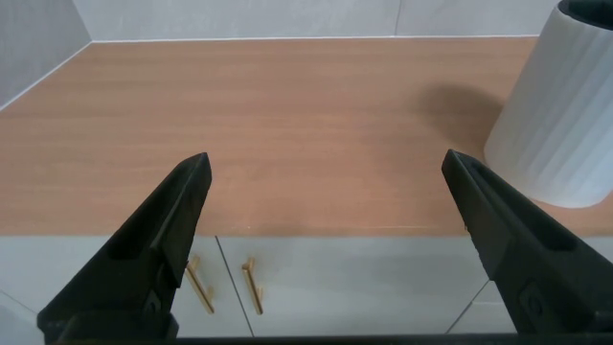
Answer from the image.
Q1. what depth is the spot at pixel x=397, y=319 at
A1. about 623 mm

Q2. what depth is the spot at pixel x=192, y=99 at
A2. about 587 mm

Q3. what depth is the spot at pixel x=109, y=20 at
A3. about 773 mm

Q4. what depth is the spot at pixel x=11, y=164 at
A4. about 461 mm

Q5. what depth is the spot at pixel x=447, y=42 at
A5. about 792 mm

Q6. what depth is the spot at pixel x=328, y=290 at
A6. about 504 mm

